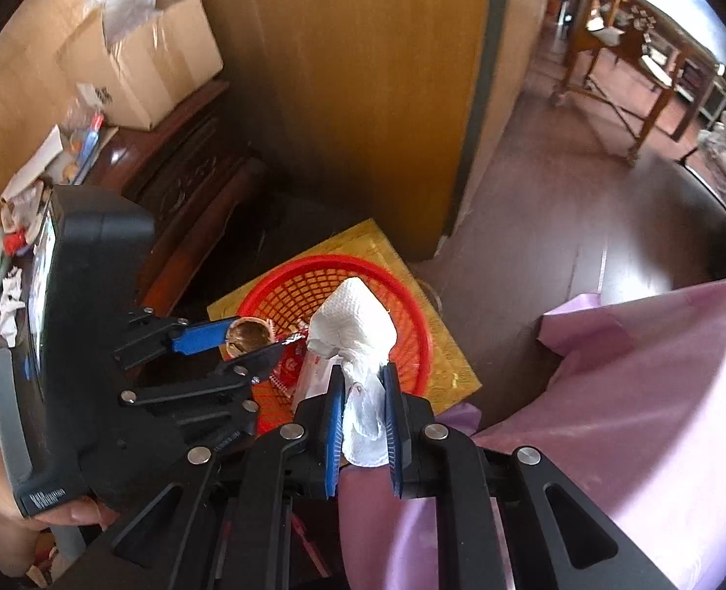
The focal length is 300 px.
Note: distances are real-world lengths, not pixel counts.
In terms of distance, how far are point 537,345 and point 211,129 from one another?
81.0 cm

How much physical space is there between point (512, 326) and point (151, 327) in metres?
0.68

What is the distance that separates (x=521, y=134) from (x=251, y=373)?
1120mm

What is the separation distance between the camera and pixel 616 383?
0.28 m

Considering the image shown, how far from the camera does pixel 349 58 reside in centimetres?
32.4

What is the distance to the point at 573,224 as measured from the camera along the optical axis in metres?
0.71

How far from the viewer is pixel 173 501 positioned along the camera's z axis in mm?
49

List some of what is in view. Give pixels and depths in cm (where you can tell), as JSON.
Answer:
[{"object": "shell", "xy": [248, 331], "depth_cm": 20.2}, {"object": "crumpled white paper tissue", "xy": [352, 322], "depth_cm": 12.9}, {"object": "cardboard box", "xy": [149, 63]}, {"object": "basket", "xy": [413, 322], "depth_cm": 30.2}]

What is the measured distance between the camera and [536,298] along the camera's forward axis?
0.65 meters

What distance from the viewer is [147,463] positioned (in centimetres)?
7.2

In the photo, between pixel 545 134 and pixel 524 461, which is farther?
pixel 545 134

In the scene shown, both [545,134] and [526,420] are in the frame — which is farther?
[545,134]

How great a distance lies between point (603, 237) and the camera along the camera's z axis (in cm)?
68.3

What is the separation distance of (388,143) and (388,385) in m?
0.45

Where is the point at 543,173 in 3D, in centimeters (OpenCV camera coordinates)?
(57.8, -39.1, 78.1)

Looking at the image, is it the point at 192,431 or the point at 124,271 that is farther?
the point at 192,431

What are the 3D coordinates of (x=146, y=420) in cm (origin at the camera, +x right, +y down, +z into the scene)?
(-8.4, 4.8, 8.7)

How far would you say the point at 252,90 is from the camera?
459 mm
